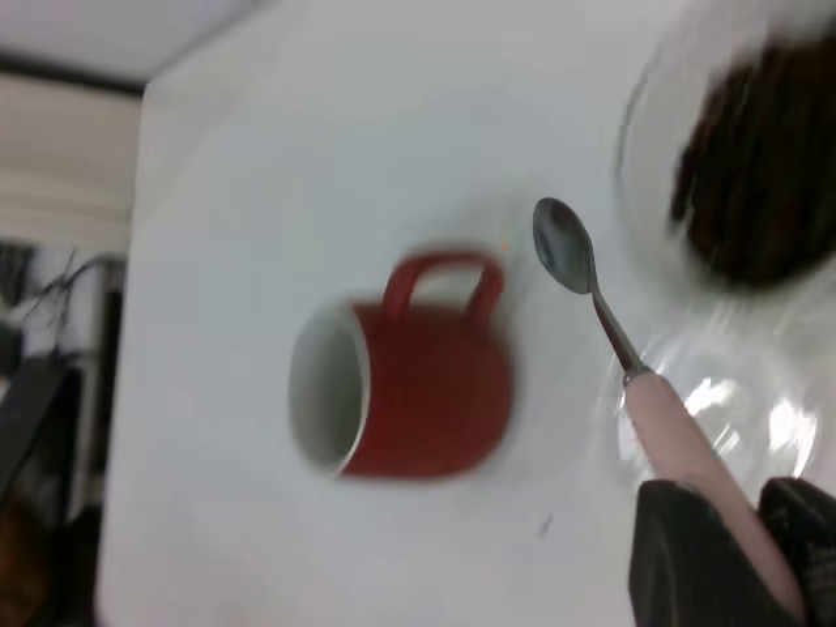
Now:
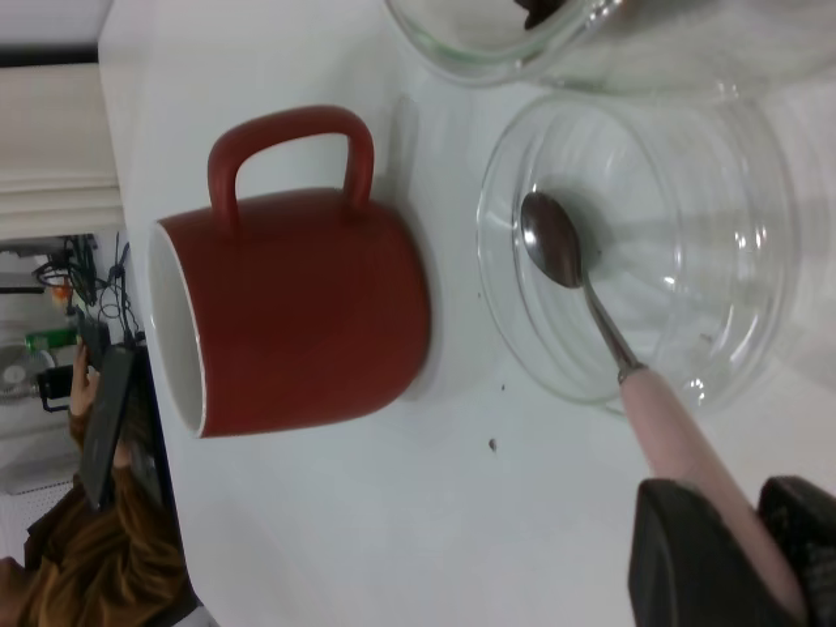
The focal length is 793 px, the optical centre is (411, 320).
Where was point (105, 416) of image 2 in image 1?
[16, 425]
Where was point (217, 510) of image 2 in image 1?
[173, 541]
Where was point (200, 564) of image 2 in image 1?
[125, 592]
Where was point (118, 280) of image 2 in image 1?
[61, 293]
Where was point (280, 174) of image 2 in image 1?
[365, 271]
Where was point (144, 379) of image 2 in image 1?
[70, 397]
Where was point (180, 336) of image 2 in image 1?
[307, 394]
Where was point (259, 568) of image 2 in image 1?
[218, 602]
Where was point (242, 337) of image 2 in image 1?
[393, 412]
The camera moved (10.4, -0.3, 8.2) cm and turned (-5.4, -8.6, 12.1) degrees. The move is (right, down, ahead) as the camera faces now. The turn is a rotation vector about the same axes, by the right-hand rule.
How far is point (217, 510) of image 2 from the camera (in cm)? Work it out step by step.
In image 1: (173, 541)
Lens distortion: small
Without the rotation = (173, 541) rotated by (5.4, 8.6, -12.1) degrees = (342, 488)
Disparity in x = 342 − 217 = 125 px
Pixels from centre = 342 − 411 = -69 px
Depth = (focal length × move right − pixels from centre × move ahead) ÷ disparity = (793 × 10.4 − (-69) × 8.2) ÷ 125 = (8247.2 − (-565.8)) ÷ 125 = 8813 ÷ 125 = 70.5 cm
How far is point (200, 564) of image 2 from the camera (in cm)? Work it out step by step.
In image 1: (125, 592)
Lens distortion: small
Without the rotation = (125, 592) rotated by (5.4, 8.6, -12.1) degrees = (310, 541)
Disparity in x = 310 − 200 = 110 px
Pixels from centre = 310 − 411 = -101 px
Depth = (focal length × move right − pixels from centre × move ahead) ÷ disparity = (793 × 10.4 − (-101) × 8.2) ÷ 110 = (8247.2 − (-828.2)) ÷ 110 = 9075.4 ÷ 110 = 82.5 cm
